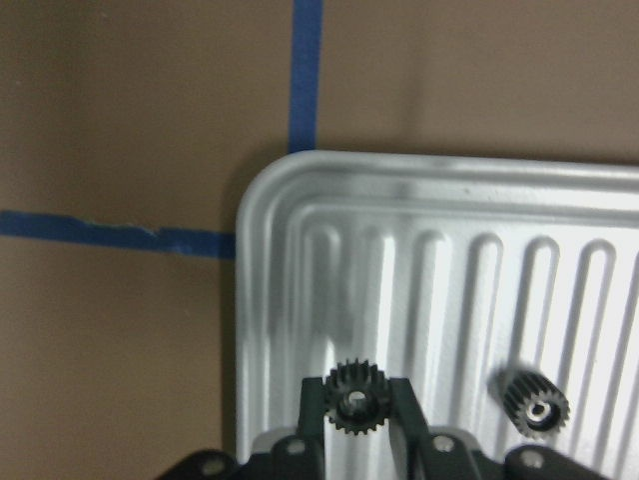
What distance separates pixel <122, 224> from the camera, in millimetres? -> 173mm
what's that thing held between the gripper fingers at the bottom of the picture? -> a dark toothed gear
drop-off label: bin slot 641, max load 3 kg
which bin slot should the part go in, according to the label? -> it should go in bin slot 641.
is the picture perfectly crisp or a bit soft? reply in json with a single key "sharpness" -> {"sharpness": "a bit soft"}
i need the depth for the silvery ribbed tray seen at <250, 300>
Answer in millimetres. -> 166mm
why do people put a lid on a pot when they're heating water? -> a lid keeps the heat in so the water boils faster.
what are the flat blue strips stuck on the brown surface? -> pieces of blue tape
